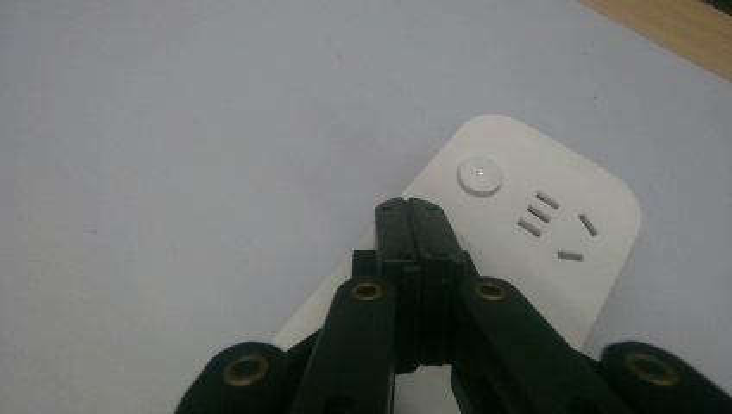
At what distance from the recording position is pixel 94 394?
121mm

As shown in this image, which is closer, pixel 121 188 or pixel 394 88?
pixel 121 188

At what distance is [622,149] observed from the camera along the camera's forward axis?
17.6 cm

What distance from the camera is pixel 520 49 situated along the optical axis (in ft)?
0.68

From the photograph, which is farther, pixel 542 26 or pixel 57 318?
pixel 542 26

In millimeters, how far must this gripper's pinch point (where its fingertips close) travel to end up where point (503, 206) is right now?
38

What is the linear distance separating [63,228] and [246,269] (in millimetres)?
77

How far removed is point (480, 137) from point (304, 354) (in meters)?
0.10

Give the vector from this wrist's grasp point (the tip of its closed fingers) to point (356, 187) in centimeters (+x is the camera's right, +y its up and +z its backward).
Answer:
(-1.3, 1.5, -4.9)

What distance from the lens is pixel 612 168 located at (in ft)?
0.56

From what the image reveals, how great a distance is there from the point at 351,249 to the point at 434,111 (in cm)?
8.2

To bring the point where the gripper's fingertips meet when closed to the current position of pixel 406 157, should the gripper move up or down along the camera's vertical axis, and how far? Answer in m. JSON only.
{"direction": "up", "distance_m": 0.029}

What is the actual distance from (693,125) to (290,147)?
0.20 meters

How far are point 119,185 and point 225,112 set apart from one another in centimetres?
5.6

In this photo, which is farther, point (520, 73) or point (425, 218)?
point (520, 73)

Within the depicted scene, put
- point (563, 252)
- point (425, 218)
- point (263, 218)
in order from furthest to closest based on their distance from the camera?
point (263, 218) > point (563, 252) > point (425, 218)

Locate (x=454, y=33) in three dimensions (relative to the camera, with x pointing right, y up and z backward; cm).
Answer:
(5.1, 9.8, -21.2)

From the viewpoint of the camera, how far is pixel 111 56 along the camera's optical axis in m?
0.20

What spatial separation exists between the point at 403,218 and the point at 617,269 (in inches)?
2.85

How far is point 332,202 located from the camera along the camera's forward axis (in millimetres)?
158

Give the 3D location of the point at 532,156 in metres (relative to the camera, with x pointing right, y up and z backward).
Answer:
(0.059, 0.018, -0.131)

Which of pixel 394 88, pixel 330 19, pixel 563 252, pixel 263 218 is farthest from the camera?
pixel 330 19

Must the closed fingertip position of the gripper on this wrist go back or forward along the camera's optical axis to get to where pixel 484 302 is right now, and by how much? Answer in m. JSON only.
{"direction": "back", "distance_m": 0.047}

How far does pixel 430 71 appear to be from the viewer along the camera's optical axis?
197mm

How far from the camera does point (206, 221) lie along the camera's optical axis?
0.15 m

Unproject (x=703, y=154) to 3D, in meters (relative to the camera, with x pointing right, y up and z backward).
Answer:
(0.160, 0.025, -0.176)

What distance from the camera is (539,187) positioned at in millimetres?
125
